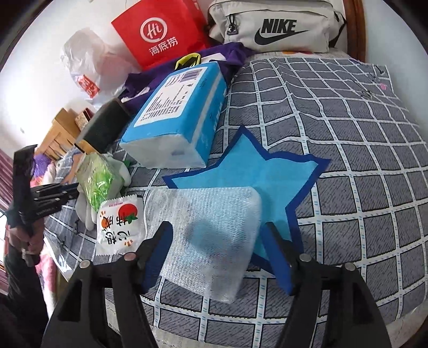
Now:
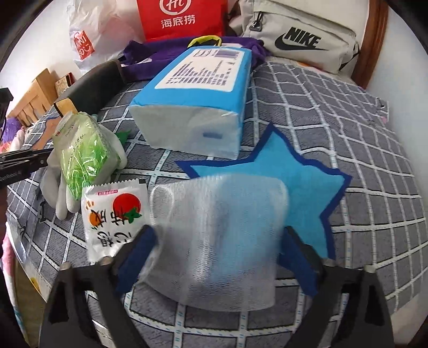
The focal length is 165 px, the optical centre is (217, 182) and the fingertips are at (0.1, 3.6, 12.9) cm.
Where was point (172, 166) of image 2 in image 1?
[159, 181]
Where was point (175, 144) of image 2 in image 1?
[162, 163]
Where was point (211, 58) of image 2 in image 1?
[177, 84]
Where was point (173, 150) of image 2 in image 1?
[162, 168]
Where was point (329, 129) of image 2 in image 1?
[300, 116]
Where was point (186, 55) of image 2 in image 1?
[160, 86]
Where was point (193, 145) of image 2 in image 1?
[172, 162]
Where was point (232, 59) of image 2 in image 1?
[193, 79]
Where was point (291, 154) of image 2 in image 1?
[257, 152]
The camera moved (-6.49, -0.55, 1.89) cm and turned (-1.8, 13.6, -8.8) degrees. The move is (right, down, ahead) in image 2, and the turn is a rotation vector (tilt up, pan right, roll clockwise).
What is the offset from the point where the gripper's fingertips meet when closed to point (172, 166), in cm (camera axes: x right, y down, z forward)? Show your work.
Same point in image 1: (159, 181)
Lens distortion: small
Without the rotation = (159, 181) rotated by (1.8, -13.6, 8.8) degrees = (111, 162)
Disparity in x = 111 - 172 = -61 px
Pixels from centre = 111 - 217 = -106 px
Depth = (focal length * move right - pixels from centre * move ahead) / disparity = (165 * (-6.49) - (-106) * 1.89) / (-61) = (-1070.85 - (-200.34)) / (-61) = -870.51 / (-61) = 14.3 cm
Right of the camera = (x - centre x) * depth / focal length = (172 - 217) * 14.3 / 165 = -3.9 cm
Down from the camera = (y - centre y) * depth / focal length = (166 - 182) * 14.3 / 165 = -1.4 cm
Offset = (right, down, depth) - fingertips = (-3.9, -1.4, 14.3) - (0.1, 3.6, 12.9) = (-4.0, -5.0, 1.4) cm
Is that point where the fingertips would close? no
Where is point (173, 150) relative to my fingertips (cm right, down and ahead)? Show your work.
Same point in image 1: (162, 168)
Lens distortion: small
Without the rotation = (162, 168) rotated by (1.8, -13.6, 8.8) degrees = (117, 148)
Disparity in x = 117 - 173 = -56 px
Pixels from centre = 117 - 217 = -100 px
Depth = (focal length * move right - pixels from centre * move ahead) / disparity = (165 * (-6.49) - (-100) * 1.89) / (-56) = (-1070.85 - (-189)) / (-56) = -881.85 / (-56) = 15.7 cm
Right of the camera ≈ -4.4 cm
Down from the camera ≈ -3.1 cm
Offset = (right, down, depth) - fingertips = (-4.4, -3.1, 15.7) - (0.1, 3.6, 12.9) = (-4.5, -6.7, 2.8) cm
Is that point where the fingertips would close? no
